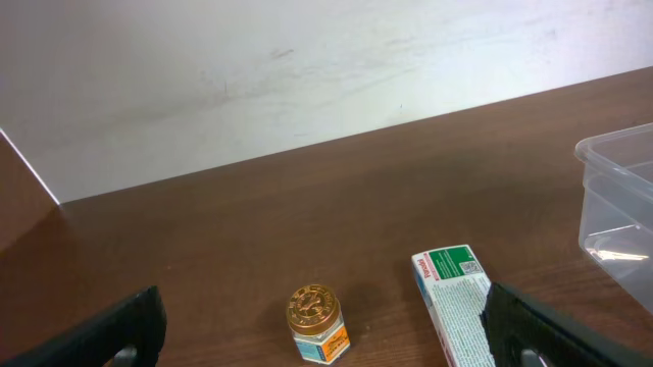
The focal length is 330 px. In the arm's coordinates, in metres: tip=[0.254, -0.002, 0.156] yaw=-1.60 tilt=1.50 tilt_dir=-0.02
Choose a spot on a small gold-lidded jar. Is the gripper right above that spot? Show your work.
Small gold-lidded jar: pixel (313, 315)
Going straight down, the gripper lands: below the picture
Error right in the picture: about -0.035 m
Error up in the picture: about 0.092 m
Picture right, in the arm's axes = (cos(yaw), sin(yaw)) = (cos(-1.60), sin(-1.60)) = (-0.029, -1.000)
Picture up, in the arm's axes = (-sin(yaw), cos(yaw)) = (1.000, -0.029)
Move = error right * picture right + error up * picture up = -0.035 * (-0.029, -1.000) + 0.092 * (1.000, -0.029) = (0.093, 0.032) m
Goal = tip + move = (0.254, -0.002) + (0.093, 0.032) = (0.347, 0.030) m
Length of the move = sqrt(0.093^2 + 0.032^2) = 0.098 m
Lined up (within 0.02 m)? 0.098 >= 0.02, so no
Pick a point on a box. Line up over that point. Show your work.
Box: pixel (615, 153)
Going straight down, the gripper lands: below the picture
Error right in the picture: about 0.216 m
Error up in the picture: about 0.169 m
Picture right, in the arm's axes = (cos(yaw), sin(yaw)) = (cos(-1.60), sin(-1.60)) = (-0.029, -1.000)
Picture up, in the arm's axes = (-sin(yaw), cos(yaw)) = (1.000, -0.029)
Move = error right * picture right + error up * picture up = 0.216 * (-0.029, -1.000) + 0.169 * (1.000, -0.029) = (0.163, -0.221) m
Goal = tip + move = (0.254, -0.002) + (0.163, -0.221) = (0.417, -0.223) m
Length of the move = sqrt(0.163^2 + (-0.221)^2) = 0.275 m
Lined up to begin with (within 0.02 m)? 0.275 >= 0.02, so no
